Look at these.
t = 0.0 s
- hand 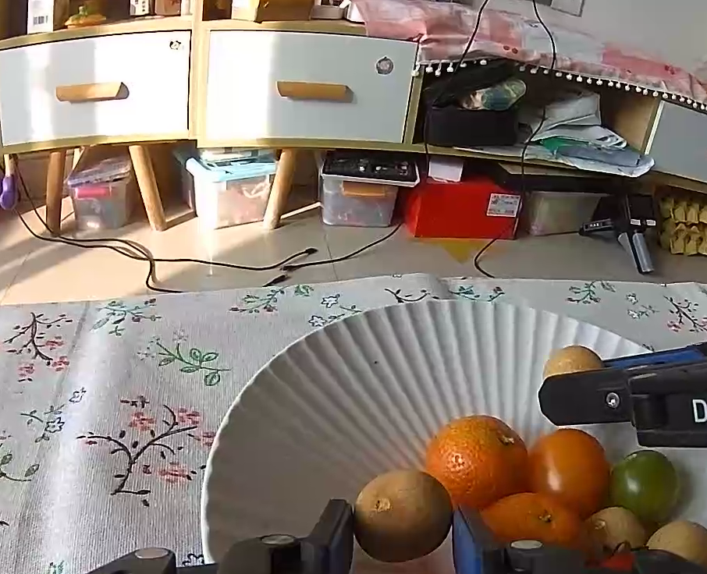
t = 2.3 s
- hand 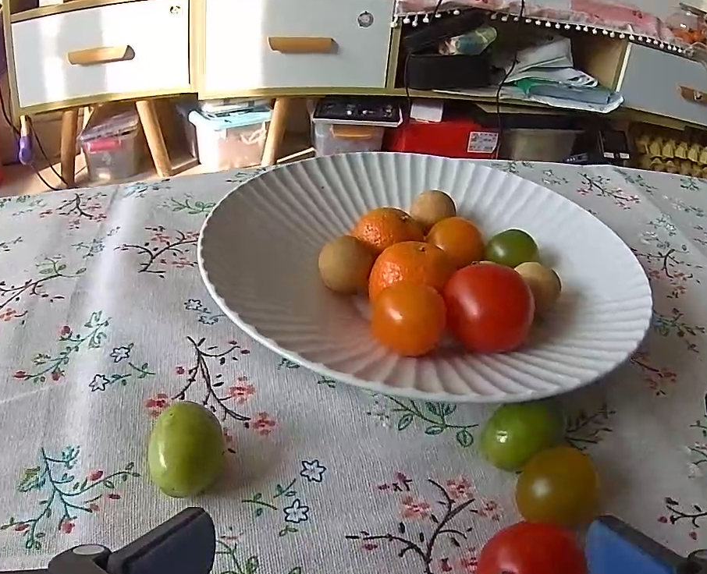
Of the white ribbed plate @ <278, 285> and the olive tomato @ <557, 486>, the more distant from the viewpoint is the white ribbed plate.
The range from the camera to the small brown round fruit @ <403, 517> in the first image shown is 13.1 centimeters.
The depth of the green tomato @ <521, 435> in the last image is 19.8 centimeters.
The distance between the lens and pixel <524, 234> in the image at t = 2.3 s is 27.9 centimeters.
